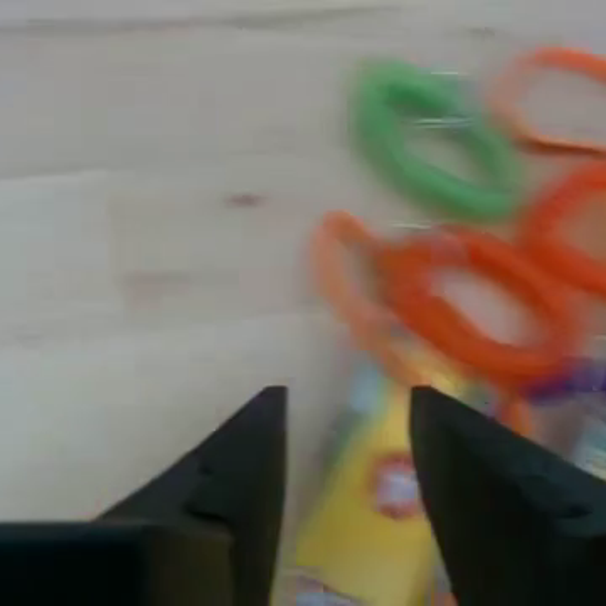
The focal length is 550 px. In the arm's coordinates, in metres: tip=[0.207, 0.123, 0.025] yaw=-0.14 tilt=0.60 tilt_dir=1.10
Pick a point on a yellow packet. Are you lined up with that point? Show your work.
Yellow packet: at (381, 505)
Spot straight below the gripper: (308, 409)
Gap right in the image ≈ 0.015 m
Gap up in the image ≈ -0.023 m
Image right, in the arm's axes = (cos(yaw), sin(yaw)) = (cos(-0.14), sin(-0.14)) = (0.990, -0.140)
Image up, in the arm's axes = (-sin(yaw), cos(yaw)) = (0.140, 0.990)
Move = gap right × image right + gap up × image up = 0.015 × (0.990, -0.140) + (-0.023) × (0.140, 0.990) = (0.012, -0.025) m
Target = tip + move = (0.207, 0.123) + (0.012, -0.025) = (0.219, 0.098) m
Distance to move = √(0.012² + (-0.025)²) = 0.028 m
Lined up (within 0.02 m)? 0.028 ≥ 0.02, so no
